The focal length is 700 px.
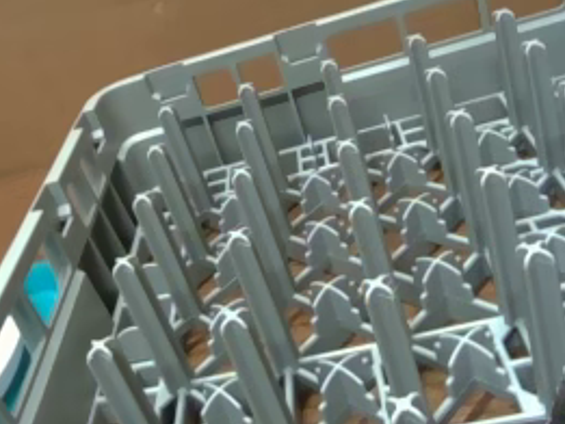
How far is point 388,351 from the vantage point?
25.2 centimetres

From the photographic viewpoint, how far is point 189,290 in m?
0.386

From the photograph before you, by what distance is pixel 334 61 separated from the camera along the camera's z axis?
50.2 centimetres

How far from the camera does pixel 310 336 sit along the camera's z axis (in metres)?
0.347

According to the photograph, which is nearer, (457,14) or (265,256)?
(265,256)

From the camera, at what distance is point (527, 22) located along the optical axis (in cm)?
46.1

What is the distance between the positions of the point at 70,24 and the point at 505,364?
457mm

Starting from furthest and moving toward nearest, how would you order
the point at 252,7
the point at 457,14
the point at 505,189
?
the point at 252,7, the point at 457,14, the point at 505,189

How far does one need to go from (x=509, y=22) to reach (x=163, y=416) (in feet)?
0.946

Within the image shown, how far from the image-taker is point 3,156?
0.670 metres

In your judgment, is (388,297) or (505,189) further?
(505,189)

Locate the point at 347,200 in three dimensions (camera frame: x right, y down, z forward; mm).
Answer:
(39, -8, 447)

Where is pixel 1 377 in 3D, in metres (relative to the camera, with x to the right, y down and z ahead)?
(-0.154, 0.091, 0.381)

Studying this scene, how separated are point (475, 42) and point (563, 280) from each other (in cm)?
18.6

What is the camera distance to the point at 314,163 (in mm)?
481

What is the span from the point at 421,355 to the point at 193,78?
25.1cm

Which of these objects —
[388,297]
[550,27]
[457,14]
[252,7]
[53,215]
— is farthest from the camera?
[252,7]

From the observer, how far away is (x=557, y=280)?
241 mm

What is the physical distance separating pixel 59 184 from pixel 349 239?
6.50 inches

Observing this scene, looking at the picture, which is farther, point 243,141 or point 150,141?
point 150,141

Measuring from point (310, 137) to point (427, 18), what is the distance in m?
0.127

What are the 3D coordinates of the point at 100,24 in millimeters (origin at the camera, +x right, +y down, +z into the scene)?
(-159, -163, 589)

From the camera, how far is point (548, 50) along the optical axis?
1.538ft
